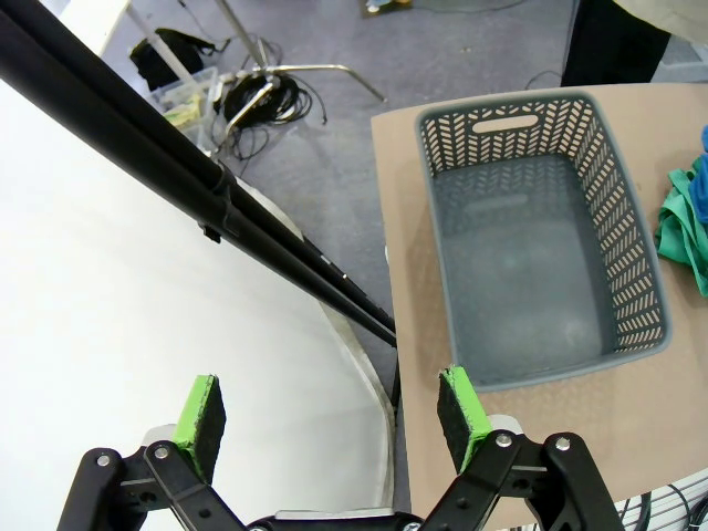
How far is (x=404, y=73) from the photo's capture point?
5.440ft

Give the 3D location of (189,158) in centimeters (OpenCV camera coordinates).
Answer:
(-12.2, -8.9, 29.0)

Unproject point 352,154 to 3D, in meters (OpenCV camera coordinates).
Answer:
(0.025, -0.492, 1.621)

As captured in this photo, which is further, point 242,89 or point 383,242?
point 242,89

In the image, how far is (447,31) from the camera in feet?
5.49

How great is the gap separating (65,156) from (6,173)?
162mm

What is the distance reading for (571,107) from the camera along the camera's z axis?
0.40 m

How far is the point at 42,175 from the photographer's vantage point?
1.381 feet

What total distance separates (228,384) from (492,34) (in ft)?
6.20

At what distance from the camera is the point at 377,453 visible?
1171 mm

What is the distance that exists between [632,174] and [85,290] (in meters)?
0.73

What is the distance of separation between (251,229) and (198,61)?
220.4 cm

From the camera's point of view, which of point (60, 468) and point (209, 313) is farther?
point (209, 313)

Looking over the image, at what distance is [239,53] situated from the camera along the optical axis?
6.730 ft

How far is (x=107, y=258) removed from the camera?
47.3 centimetres

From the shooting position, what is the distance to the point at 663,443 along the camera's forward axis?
353mm

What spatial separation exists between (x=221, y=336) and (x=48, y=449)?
0.41 metres

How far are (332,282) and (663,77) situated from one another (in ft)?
5.91

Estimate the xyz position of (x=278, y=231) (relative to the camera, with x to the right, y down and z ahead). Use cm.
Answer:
(-7.4, -4.5, 43.4)

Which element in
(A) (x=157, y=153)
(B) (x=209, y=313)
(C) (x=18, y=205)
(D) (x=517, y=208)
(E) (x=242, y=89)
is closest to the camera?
(A) (x=157, y=153)

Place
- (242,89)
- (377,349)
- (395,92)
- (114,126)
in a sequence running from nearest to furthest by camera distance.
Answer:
(114,126), (377,349), (395,92), (242,89)

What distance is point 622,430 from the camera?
0.38 m

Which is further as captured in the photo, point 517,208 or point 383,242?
point 383,242
